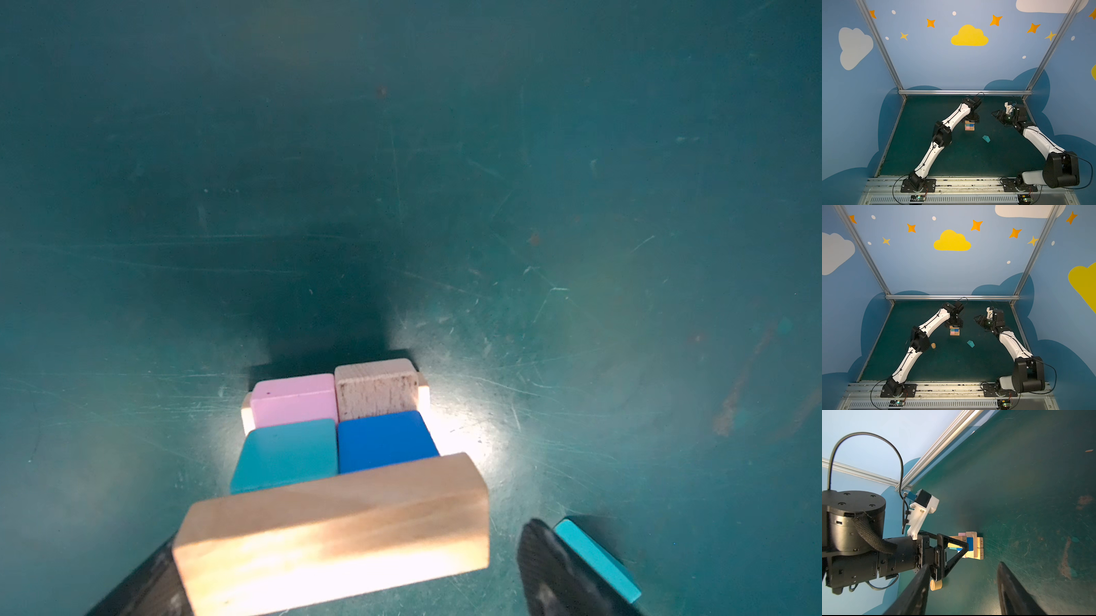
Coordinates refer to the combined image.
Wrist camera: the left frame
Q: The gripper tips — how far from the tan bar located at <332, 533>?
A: 0.6 inches
